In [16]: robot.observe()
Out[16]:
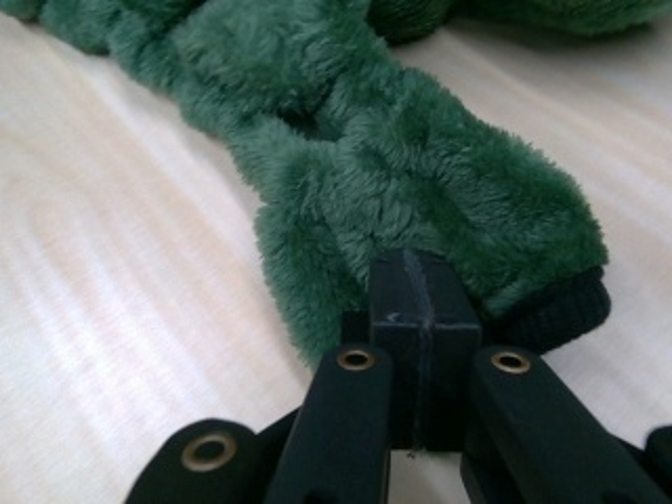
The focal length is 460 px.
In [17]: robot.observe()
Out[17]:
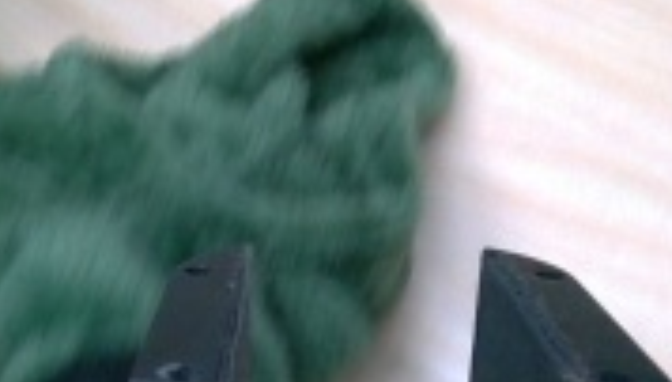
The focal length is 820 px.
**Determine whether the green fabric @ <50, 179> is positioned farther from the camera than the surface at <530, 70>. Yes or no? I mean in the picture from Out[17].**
No

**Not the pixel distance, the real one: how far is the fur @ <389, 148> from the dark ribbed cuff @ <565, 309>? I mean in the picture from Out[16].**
Close to 4.5 cm.

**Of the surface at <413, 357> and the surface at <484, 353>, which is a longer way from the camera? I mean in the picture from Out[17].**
It's the surface at <413, 357>.

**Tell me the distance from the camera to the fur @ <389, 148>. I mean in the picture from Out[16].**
It's roughly 9.1 cm from the lens.

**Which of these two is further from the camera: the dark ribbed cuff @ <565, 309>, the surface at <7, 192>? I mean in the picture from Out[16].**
The surface at <7, 192> lies farther out.

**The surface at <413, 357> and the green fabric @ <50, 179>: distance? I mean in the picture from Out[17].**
It's about 9.5 cm.

